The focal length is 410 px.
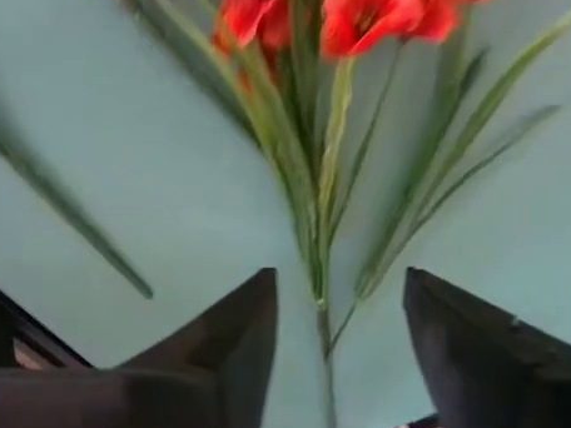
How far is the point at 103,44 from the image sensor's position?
0.162 metres

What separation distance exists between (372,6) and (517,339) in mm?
120

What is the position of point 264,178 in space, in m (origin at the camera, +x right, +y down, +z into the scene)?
(-0.009, -0.016, 0.186)

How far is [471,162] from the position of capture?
178 millimetres

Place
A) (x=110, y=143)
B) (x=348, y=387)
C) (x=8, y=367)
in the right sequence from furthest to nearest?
1. (x=348, y=387)
2. (x=8, y=367)
3. (x=110, y=143)

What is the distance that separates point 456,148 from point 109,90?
15.0 cm

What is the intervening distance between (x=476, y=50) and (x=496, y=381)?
5.42 inches

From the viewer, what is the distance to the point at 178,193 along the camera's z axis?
0.628 ft

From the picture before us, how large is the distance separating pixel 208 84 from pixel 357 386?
192 mm

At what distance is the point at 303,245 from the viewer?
0.648 ft

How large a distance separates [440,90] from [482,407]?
0.431ft

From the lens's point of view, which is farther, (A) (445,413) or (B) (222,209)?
(B) (222,209)

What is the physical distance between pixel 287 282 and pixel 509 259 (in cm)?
11.4

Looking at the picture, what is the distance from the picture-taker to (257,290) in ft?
0.294

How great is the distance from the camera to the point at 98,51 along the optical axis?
0.164 metres

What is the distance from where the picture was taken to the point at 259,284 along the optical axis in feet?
0.307

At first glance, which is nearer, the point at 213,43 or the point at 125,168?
the point at 213,43

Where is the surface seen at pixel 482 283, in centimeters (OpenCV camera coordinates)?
(10.4, 3.7, 20.8)

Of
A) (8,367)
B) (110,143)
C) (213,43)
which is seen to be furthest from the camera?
(8,367)

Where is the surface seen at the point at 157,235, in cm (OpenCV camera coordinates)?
(-6.3, 1.1, 20.3)

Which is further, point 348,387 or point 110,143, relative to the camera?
point 348,387

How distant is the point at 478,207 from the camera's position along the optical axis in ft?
0.617

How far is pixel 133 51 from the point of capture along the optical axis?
16.3 cm
